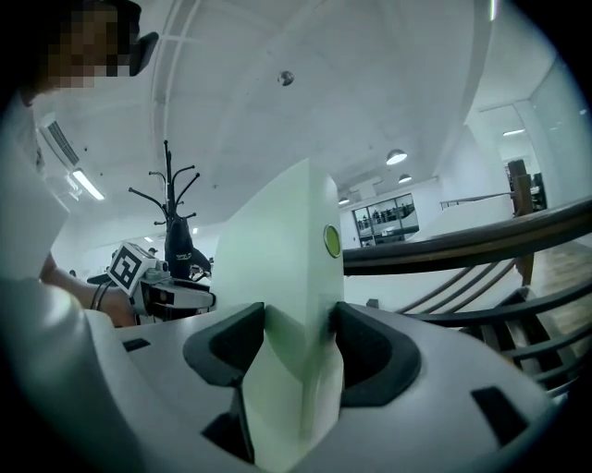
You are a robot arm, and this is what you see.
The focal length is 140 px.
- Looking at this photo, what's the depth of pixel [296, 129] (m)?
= 2.873
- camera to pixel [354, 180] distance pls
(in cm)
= 605.6
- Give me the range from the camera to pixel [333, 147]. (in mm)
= 3786
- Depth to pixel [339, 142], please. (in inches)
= 141.0
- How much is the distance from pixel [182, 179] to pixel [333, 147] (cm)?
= 458.6
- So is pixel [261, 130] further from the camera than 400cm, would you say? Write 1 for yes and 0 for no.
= 0
